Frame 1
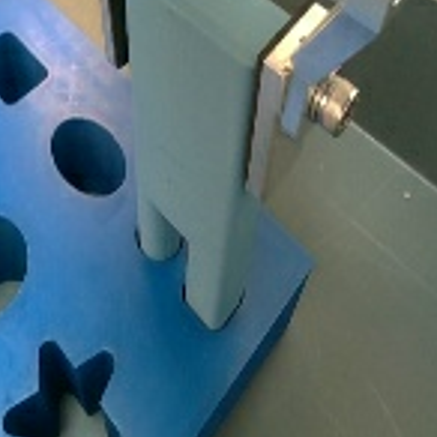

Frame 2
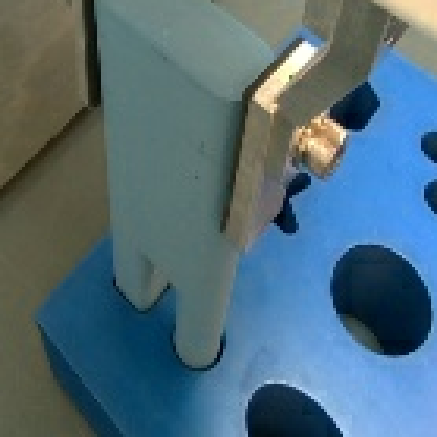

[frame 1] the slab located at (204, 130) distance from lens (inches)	5.3
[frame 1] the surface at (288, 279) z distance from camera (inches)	8.8
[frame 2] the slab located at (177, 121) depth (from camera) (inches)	5.1
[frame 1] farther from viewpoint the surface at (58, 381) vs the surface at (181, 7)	surface at (58, 381)
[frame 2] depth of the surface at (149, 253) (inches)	7.0
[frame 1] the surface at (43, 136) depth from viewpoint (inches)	9.5
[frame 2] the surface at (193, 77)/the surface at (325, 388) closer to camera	surface at (193, 77)
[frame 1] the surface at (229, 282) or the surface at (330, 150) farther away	surface at (330, 150)
